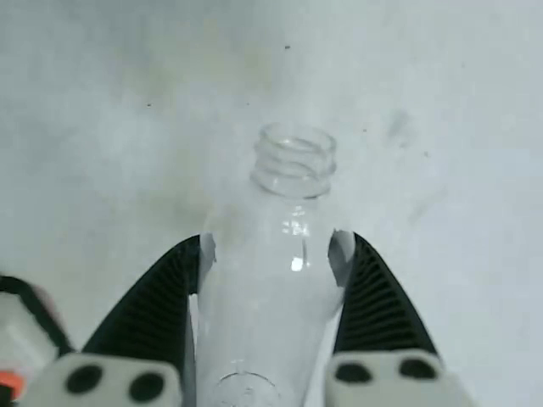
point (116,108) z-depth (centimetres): 18.2
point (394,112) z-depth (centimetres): 17.0
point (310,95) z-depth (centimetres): 17.1
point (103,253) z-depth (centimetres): 21.6
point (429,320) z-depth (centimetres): 21.0
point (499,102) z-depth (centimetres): 16.5
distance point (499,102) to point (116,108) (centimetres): 17.2
